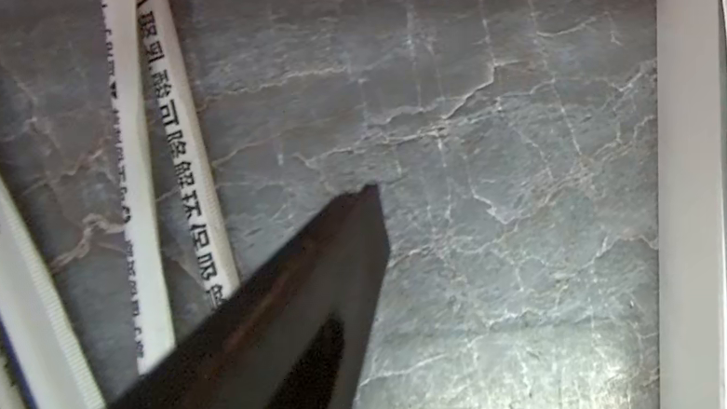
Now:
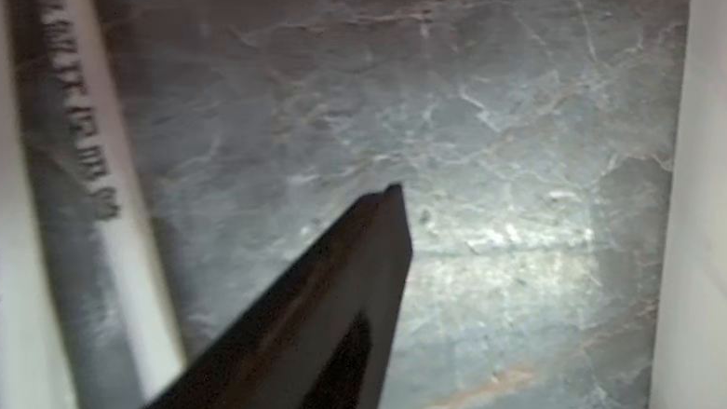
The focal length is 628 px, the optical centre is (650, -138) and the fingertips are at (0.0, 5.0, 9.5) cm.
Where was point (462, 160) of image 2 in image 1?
[478, 250]
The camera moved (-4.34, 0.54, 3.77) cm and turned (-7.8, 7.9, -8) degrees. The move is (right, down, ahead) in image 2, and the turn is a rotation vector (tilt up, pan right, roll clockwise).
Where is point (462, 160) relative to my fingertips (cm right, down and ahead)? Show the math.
In image 1: (478, 250)
Lens distortion: small
Without the rotation = (478, 250) rotated by (7.8, -7.9, 8) degrees = (350, 125)
Shift in x = 350 - 462 = -112 px
Pixels from centre = 350 - 650 = -300 px
Depth = (focal length * move right - pixels from centre * move ahead) / shift = (628 * (-4.34) - (-300) * 3.77) / (-112) = (-2725.52 - (-1131)) / (-112) = -1594.52 / (-112) = 14.2 cm
Right of the camera: about -4.3 cm
Down from the camera: about 6.4 cm
From the fingertips = (right, down, depth) - fingertips = (-4.3, 6.4, 14.2) - (0.0, 5.0, 9.5) = (-4.3, 1.4, 4.7) cm
Is that point where the fingertips would close? no
